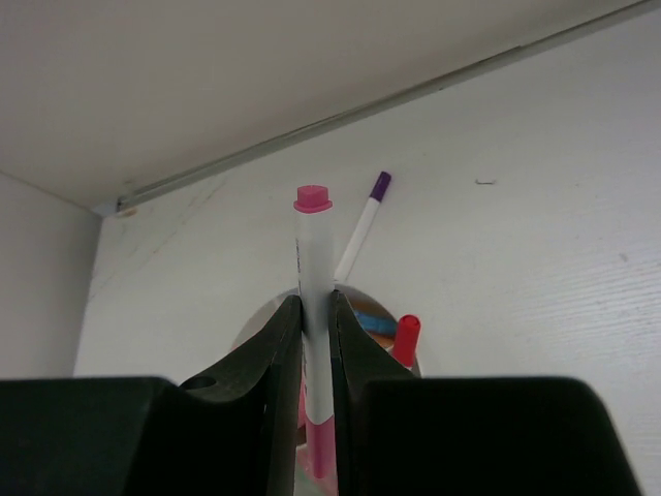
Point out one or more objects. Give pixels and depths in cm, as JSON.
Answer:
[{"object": "white pen", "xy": [314, 258], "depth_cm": 14.1}, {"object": "red cap", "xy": [407, 336], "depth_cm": 22.7}]

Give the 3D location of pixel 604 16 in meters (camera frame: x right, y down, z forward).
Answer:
(0.251, -0.217, 0.373)

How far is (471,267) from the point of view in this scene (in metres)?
0.335

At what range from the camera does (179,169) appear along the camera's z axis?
0.560 metres

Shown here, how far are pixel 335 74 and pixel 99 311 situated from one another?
0.413 m

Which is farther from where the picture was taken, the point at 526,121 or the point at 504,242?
the point at 526,121

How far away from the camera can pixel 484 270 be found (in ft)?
1.081

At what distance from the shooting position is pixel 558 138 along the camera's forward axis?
34.3 centimetres

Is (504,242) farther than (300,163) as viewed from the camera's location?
No

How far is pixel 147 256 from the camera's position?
52.0cm

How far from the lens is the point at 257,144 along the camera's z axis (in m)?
0.519

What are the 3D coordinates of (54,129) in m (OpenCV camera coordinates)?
(-0.326, -0.142, 0.473)

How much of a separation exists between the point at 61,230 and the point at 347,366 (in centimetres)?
64.7

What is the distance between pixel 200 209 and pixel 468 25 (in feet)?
1.170

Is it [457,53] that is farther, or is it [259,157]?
[259,157]

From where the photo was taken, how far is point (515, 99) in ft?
1.226

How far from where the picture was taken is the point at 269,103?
18.25 inches

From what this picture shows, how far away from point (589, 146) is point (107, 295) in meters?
0.558
